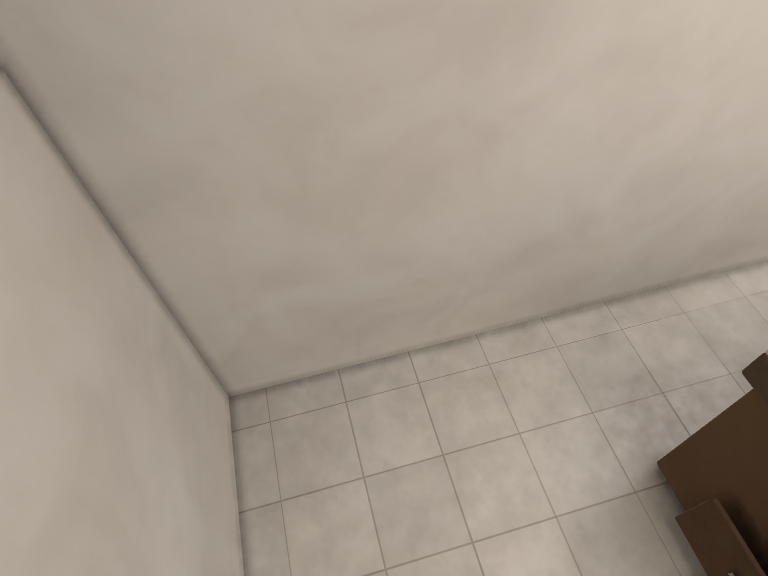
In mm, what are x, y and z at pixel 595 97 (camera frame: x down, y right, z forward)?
(-488, 541, 1283)

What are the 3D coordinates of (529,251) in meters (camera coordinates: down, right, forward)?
(-0.128, 0.509, 1.753)

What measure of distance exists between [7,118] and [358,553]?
5.002 ft

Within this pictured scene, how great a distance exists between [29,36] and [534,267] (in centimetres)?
156.3

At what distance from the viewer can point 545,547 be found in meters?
1.651

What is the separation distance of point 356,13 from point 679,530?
183.0 centimetres

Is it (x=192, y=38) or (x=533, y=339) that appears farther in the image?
(x=533, y=339)

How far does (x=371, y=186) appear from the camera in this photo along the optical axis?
1322mm

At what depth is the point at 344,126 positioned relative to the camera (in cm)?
115.5

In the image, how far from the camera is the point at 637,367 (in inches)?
79.54

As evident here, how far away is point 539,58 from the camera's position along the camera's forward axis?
1.149 m

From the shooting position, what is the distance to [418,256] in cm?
161.0

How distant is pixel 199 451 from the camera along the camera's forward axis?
1.476m

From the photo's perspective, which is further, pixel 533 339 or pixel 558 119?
pixel 533 339

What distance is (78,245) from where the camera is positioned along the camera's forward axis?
1013mm

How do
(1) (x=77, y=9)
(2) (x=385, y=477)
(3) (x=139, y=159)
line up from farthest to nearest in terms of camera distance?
(2) (x=385, y=477) → (3) (x=139, y=159) → (1) (x=77, y=9)

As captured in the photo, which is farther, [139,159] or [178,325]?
[178,325]

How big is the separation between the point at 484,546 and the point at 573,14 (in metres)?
1.559

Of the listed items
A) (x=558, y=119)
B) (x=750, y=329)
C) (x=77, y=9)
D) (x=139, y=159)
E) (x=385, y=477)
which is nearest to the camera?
(x=77, y=9)

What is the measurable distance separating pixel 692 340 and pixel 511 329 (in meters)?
0.740

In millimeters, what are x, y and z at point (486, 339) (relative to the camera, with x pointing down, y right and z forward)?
(218, 434, 2120)

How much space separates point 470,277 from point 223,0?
1174 millimetres

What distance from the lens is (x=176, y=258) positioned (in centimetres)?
134.2
